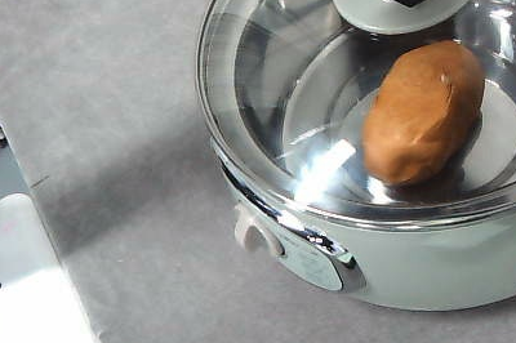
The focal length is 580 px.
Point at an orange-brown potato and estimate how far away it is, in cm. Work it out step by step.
Location: (425, 111)
Opposite edges: (385, 181), (460, 45)
Apparent size = √((460 − 385)² + (181 − 45)²) = 155 px
True size ≈ 8.8 cm
Depth = focal length × true size / apparent size = 580 × 8.8 / 155 = 32.9 cm
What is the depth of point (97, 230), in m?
0.477
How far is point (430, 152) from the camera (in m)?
0.324
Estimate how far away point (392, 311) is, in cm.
38.2
